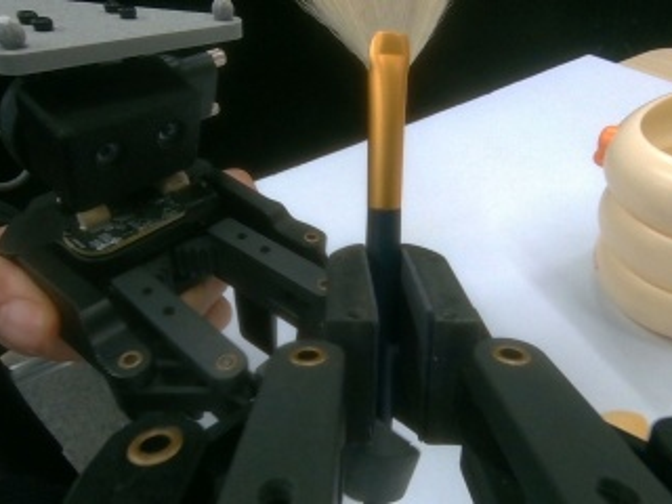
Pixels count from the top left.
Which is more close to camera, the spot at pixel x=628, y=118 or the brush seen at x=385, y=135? the brush seen at x=385, y=135
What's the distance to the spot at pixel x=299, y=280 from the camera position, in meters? 0.145 meters
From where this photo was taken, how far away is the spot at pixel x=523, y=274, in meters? 0.292 meters
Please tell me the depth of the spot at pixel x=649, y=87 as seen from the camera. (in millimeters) 425 millimeters
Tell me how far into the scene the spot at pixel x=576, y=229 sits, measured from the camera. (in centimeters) 30.9 centimeters
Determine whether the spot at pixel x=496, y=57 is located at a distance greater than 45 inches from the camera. no
